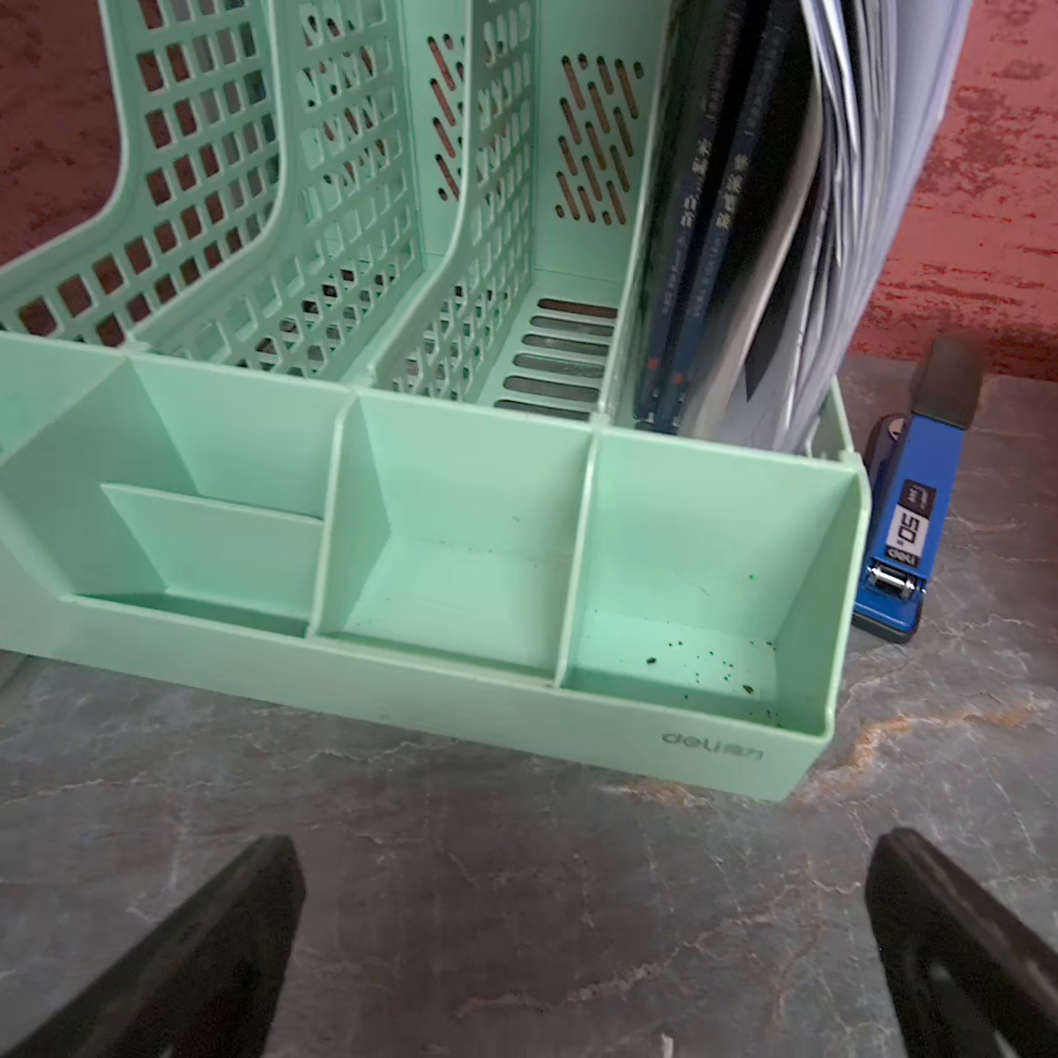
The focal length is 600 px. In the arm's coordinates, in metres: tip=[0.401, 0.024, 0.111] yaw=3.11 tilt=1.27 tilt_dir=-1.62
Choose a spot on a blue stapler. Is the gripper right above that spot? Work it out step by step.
Blue stapler: pixel (903, 518)
Going straight down, the gripper lands at: (559, 997)
Gap right in the picture ≈ 0.134 m
Gap up in the picture ≈ 0.143 m
Picture right, in the arm's axes = (cos(yaw), sin(yaw)) = (cos(3.11), sin(3.11)) = (-1.000, 0.032)
Picture up, in the arm's axes = (-sin(yaw), cos(yaw)) = (-0.032, -1.000)
Move = gap right * picture right + gap up * picture up = 0.134 * (-1.000, 0.032) + 0.143 * (-0.032, -1.000) = (-0.139, -0.139) m
New position = tip + move = (0.401, 0.024) + (-0.139, -0.139) = (0.262, -0.115) m
Length of the move = sqrt((-0.139)^2 + (-0.139)^2) = 0.197 m
Lined up (within 0.02 m)? 0.197 >= 0.02, so no
